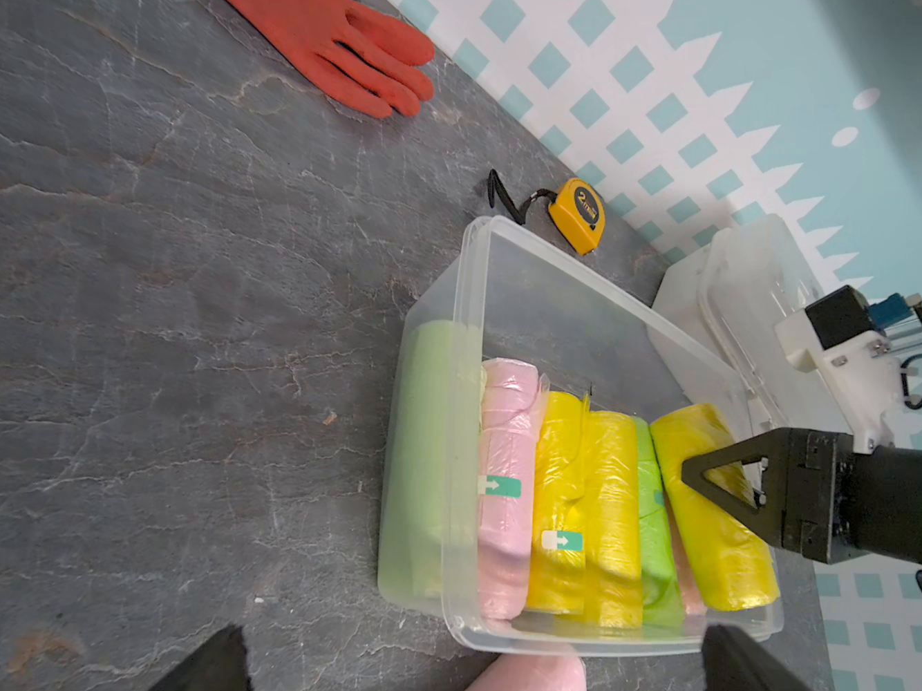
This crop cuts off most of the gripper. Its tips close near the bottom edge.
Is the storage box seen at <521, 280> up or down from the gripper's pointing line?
Up

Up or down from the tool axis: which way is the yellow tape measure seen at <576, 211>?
Up

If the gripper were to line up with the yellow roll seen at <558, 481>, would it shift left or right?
Right

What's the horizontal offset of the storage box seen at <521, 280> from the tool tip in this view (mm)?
Right by 30 mm

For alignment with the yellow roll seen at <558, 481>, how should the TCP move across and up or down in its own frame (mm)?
Right by 55 mm, down by 86 mm

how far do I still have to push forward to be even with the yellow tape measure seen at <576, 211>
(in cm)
39.7 cm

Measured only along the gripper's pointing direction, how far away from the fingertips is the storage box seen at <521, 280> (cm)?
20.7 cm

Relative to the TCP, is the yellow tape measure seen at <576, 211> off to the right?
Yes

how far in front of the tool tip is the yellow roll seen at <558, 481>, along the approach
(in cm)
17.2 cm

